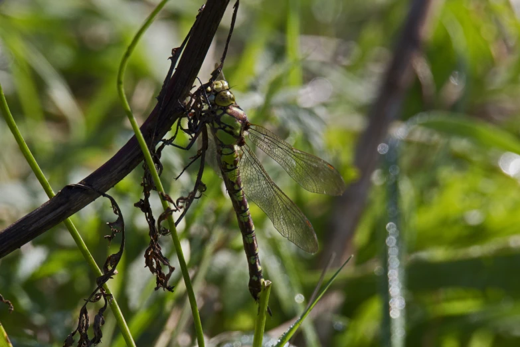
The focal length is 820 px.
The depth of the dragonfly at pixel (256, 175) is 25.6 centimeters.
